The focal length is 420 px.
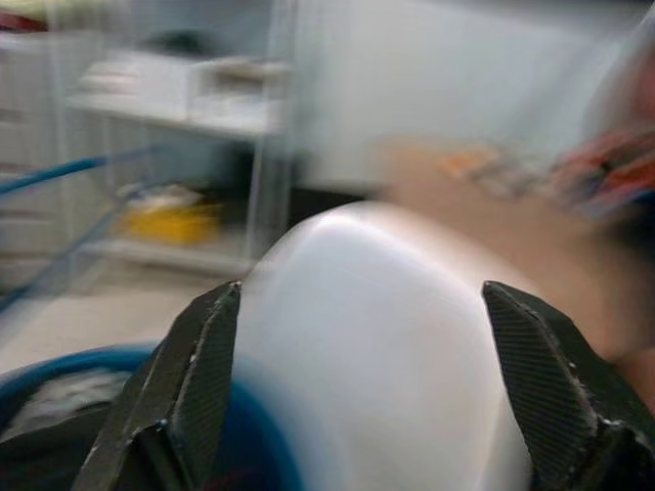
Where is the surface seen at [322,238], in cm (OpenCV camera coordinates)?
(-0.4, -0.4, 39.6)

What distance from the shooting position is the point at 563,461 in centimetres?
7.3

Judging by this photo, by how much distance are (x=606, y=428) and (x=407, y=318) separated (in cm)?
26.6

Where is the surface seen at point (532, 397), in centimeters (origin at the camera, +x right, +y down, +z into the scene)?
(4.2, 3.2, 8.5)

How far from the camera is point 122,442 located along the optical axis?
0.064 m

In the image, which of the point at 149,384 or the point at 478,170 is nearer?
the point at 149,384

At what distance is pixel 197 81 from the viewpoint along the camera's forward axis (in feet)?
3.351

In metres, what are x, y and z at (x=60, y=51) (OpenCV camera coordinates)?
(-0.665, -0.480, 1.030)

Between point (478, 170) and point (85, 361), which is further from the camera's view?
point (478, 170)

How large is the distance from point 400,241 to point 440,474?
0.577ft

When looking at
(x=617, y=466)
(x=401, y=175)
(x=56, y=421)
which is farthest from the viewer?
(x=401, y=175)

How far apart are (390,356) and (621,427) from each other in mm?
275

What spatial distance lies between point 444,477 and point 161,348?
0.260 m

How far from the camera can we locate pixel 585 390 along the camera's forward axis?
69 mm

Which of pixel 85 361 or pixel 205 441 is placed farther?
pixel 85 361

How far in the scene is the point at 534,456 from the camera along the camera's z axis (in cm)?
8.4

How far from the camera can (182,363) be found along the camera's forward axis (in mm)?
75

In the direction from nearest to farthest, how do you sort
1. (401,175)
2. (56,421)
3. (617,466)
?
(617,466) → (56,421) → (401,175)

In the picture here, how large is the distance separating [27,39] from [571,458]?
1.268 m

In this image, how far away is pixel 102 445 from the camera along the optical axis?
0.066 metres

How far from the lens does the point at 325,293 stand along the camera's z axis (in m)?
0.387

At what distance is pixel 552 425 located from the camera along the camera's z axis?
0.253ft

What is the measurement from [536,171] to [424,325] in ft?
2.118
